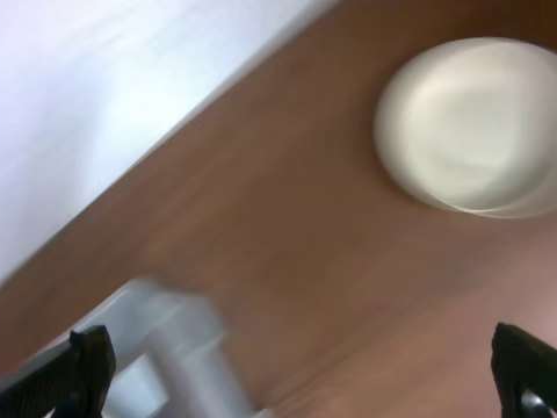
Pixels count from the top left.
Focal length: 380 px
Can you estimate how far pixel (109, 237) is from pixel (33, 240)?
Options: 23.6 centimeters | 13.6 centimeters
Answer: 13.6 centimeters
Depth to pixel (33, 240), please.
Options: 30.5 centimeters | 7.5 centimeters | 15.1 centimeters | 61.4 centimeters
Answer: 61.4 centimeters
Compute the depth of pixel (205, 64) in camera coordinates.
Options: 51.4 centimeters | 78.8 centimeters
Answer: 51.4 centimeters
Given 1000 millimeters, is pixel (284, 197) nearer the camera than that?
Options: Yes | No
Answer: Yes
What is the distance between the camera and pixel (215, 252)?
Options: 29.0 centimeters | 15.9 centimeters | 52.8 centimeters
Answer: 52.8 centimeters
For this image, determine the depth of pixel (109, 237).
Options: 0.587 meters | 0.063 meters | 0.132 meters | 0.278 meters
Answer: 0.587 meters
